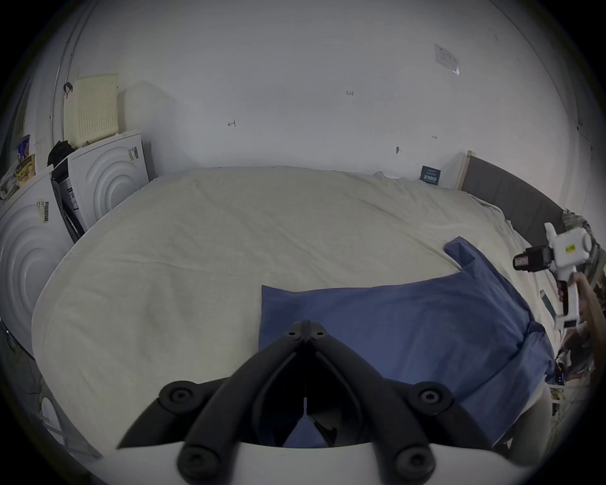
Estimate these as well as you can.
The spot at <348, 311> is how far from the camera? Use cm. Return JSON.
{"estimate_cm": 23.8}
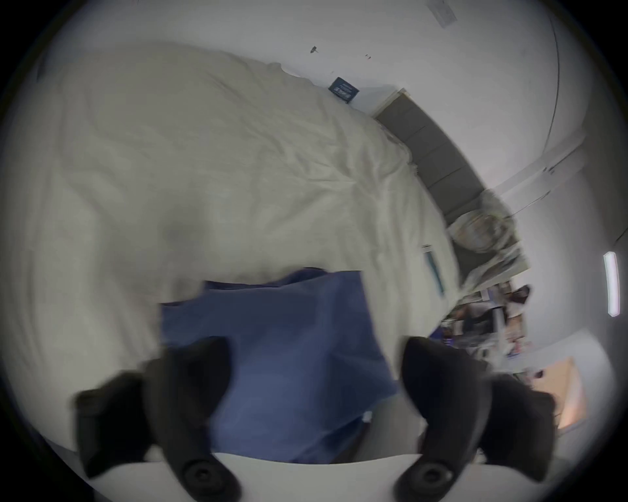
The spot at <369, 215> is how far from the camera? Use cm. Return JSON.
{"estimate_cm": 38.2}
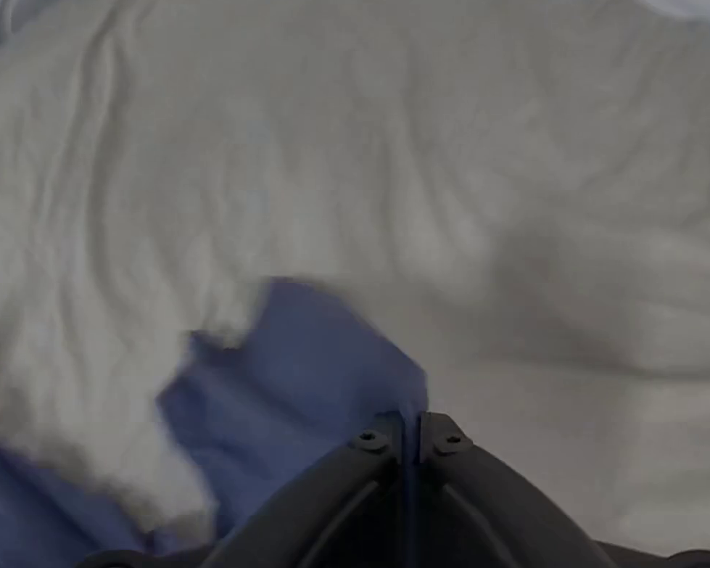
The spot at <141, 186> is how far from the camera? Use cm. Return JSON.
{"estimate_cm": 36.5}
